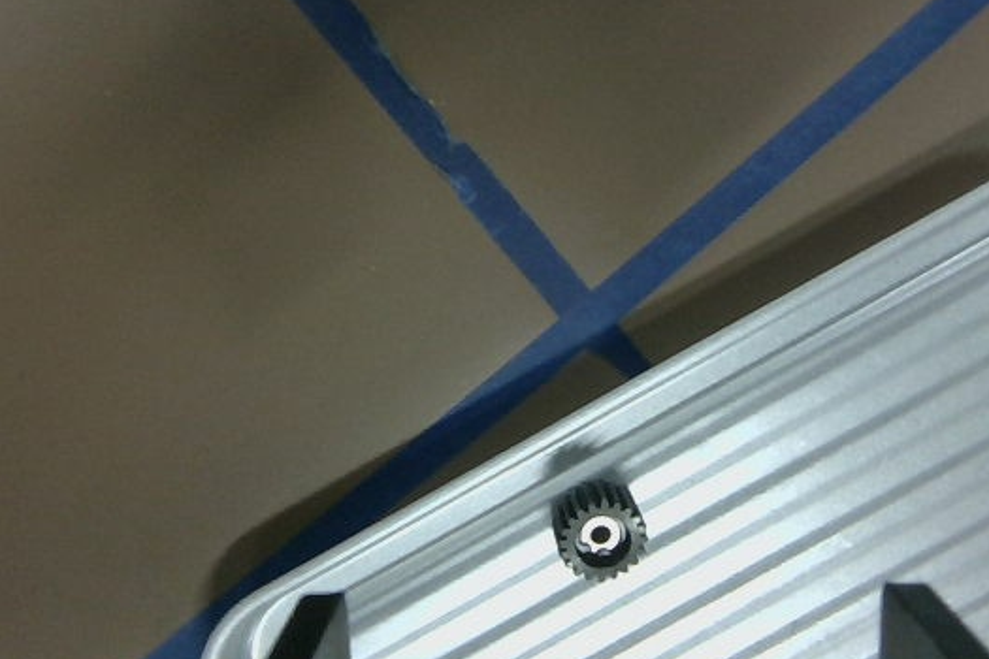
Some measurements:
lens-to-small dark toothed bearing gear distance (inches)	8.3
the small dark toothed bearing gear breadth (inches)	0.8
